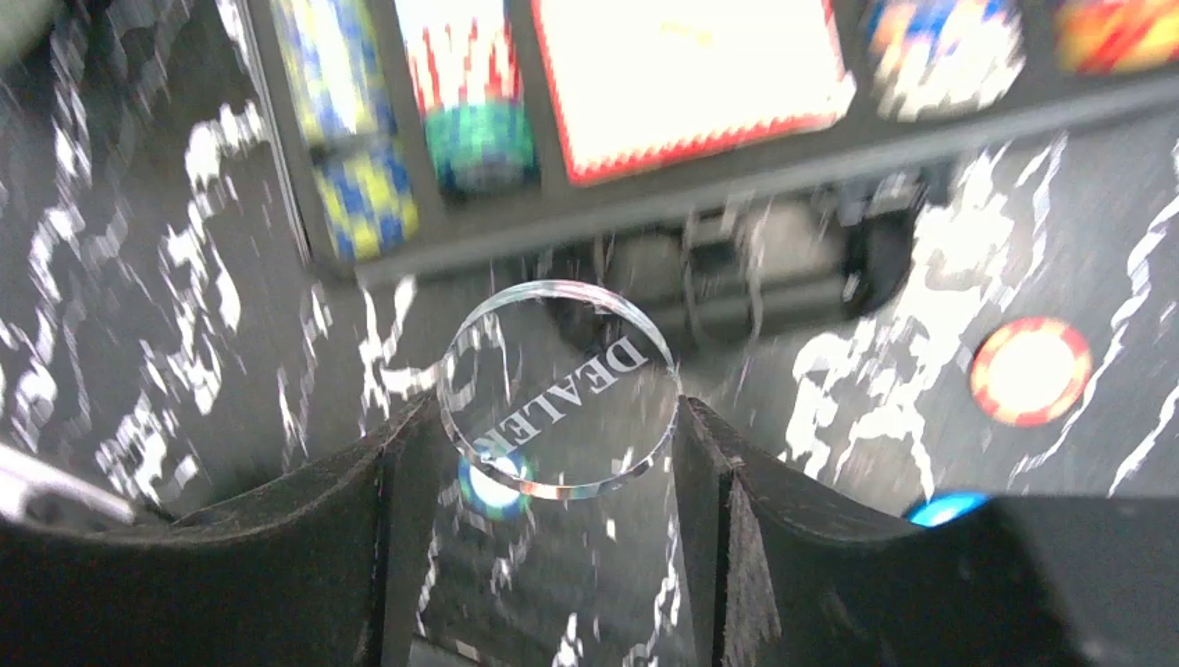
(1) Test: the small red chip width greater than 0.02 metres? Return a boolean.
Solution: true
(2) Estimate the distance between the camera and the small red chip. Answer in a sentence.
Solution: The distance between the lens and the small red chip is 0.236 metres.
